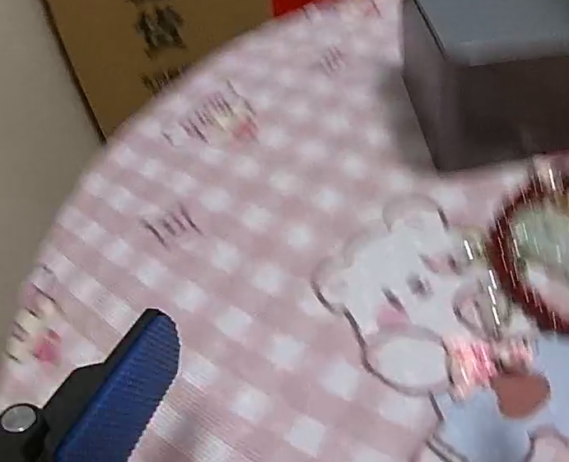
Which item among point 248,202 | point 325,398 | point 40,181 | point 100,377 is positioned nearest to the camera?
point 100,377

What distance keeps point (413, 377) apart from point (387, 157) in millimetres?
114

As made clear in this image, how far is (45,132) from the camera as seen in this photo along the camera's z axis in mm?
911

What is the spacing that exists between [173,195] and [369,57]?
148mm

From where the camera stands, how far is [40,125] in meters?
0.892

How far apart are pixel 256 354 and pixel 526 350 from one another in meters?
0.101

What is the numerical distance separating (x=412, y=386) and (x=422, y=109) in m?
0.138

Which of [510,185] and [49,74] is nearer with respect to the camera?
[510,185]

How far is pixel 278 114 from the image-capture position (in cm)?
27.8

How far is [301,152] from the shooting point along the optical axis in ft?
0.839

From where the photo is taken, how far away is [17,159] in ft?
2.619

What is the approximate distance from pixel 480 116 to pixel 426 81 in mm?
34

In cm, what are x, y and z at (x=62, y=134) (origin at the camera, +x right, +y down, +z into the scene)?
(-47.0, -18.3, 97.8)

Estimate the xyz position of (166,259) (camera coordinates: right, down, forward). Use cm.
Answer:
(-5.4, 1.4, 22.8)

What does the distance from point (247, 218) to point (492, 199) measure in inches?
4.40

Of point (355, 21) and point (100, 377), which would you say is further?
point (355, 21)

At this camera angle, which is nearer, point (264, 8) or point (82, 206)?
point (82, 206)

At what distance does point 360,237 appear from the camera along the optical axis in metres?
0.217

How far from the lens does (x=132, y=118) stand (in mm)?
1114

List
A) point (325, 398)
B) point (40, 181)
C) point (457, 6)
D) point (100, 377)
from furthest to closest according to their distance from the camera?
point (40, 181)
point (457, 6)
point (325, 398)
point (100, 377)

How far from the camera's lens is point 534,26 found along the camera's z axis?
183 millimetres

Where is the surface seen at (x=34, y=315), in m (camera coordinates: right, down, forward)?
(-0.120, 0.042, 0.220)

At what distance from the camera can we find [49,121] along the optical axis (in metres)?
0.924
